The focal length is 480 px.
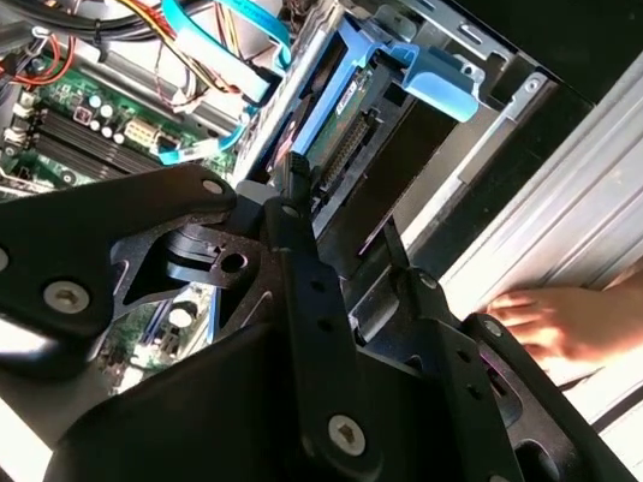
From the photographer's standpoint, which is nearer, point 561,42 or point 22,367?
point 22,367

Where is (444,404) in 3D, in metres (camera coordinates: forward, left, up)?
(0.084, -0.021, -0.028)

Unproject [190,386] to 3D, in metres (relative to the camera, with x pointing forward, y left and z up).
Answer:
(0.068, 0.019, -0.021)

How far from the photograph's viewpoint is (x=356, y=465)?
0.204 ft

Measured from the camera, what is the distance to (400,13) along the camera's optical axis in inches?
7.00

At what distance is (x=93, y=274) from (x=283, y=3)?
0.834 ft

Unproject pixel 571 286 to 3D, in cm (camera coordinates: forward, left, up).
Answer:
(45.6, -23.4, -4.3)

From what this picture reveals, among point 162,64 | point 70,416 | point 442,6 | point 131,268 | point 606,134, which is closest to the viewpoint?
point 70,416

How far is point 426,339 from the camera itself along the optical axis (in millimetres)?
102

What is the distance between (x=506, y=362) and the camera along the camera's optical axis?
0.369ft

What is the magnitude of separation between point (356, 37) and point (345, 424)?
129 mm

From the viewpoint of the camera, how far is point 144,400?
6.3 centimetres

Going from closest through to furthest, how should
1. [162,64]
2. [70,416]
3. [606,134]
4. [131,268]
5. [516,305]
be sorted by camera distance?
1. [70,416]
2. [131,268]
3. [162,64]
4. [606,134]
5. [516,305]

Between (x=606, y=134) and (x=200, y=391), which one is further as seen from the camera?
(x=606, y=134)

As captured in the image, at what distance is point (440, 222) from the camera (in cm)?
21.1

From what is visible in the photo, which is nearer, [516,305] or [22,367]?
[22,367]

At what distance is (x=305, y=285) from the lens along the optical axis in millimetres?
91

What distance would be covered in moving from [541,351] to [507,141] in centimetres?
29.0

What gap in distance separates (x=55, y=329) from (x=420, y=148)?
0.340 feet

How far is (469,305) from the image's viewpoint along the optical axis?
463mm

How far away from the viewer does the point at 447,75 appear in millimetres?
125

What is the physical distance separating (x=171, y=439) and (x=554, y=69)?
7.17 inches
